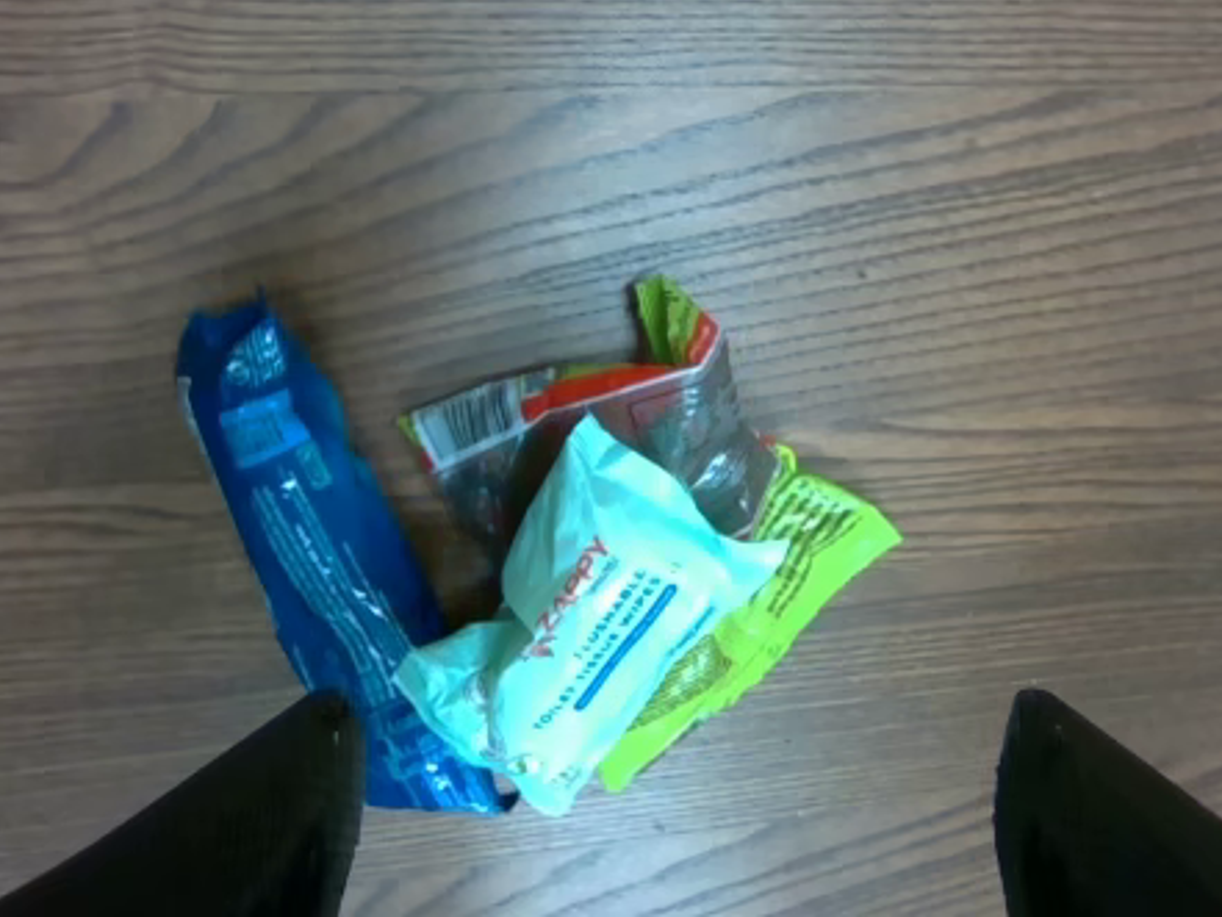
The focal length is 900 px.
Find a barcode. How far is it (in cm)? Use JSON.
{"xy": [472, 419], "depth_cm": 29.6}
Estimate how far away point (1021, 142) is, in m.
0.336
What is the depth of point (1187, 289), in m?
0.359
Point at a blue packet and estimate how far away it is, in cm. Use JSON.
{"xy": [328, 552], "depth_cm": 27.8}
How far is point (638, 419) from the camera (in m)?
0.275
